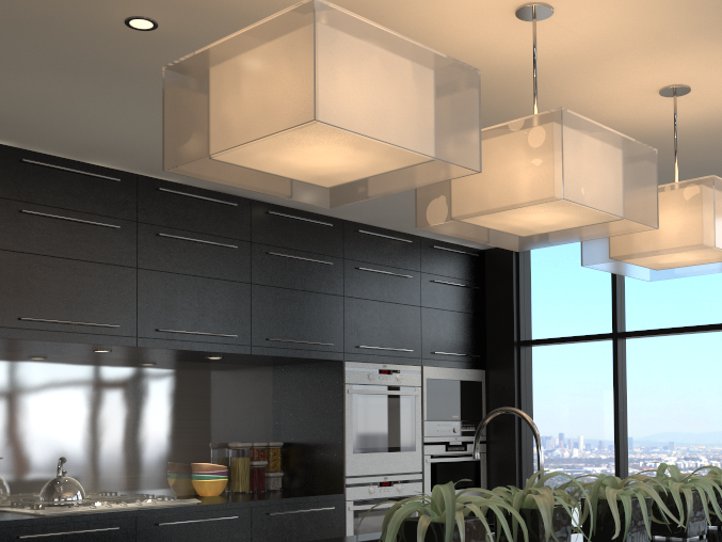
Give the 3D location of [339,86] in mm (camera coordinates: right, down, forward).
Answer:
(-42, -375, 2014)

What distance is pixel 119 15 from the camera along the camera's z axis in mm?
3154

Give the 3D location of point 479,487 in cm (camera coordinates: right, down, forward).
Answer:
(84, 154, 657)

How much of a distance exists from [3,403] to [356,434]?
2024 millimetres

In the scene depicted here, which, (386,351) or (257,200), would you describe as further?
(386,351)

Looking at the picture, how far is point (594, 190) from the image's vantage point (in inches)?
106

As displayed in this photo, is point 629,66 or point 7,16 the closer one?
point 7,16

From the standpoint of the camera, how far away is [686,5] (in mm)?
3018

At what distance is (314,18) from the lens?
1986mm

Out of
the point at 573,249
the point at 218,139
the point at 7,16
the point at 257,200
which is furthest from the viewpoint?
the point at 573,249

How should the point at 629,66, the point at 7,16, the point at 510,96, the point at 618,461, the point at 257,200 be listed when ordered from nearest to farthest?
the point at 7,16
the point at 629,66
the point at 510,96
the point at 257,200
the point at 618,461

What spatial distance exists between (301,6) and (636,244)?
1.88 meters

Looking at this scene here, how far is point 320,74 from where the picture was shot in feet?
6.50

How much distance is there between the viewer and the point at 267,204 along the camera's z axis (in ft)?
18.2

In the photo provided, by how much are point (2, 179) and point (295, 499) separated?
91.1 inches

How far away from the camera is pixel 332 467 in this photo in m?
5.76

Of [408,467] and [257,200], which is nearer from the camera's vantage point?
[257,200]

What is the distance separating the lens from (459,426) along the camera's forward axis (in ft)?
21.3

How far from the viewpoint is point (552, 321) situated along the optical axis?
655 centimetres

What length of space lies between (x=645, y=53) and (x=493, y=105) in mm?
714

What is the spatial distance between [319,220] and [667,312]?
7.47 ft

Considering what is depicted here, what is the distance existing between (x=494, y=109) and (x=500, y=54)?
57cm

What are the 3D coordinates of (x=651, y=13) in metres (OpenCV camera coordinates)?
(0.93, -0.82, 3.07)
